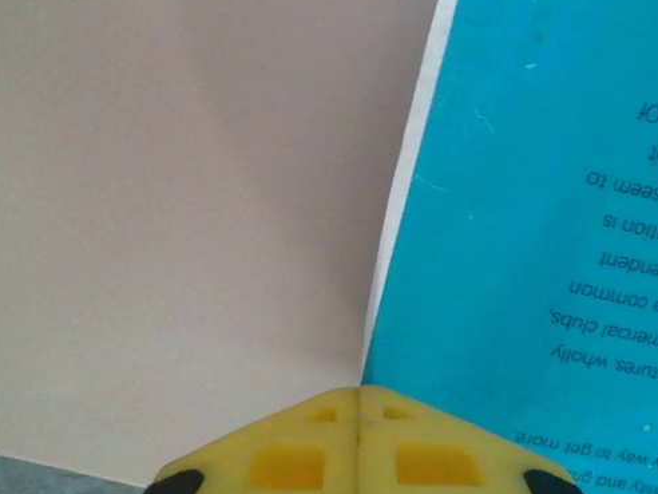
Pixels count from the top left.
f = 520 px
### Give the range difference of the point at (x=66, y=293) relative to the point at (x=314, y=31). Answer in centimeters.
About 2.9 centimetres.

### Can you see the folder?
yes

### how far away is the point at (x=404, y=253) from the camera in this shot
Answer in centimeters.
Around 9.8 centimetres.

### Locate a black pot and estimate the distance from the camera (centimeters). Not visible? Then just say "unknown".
unknown

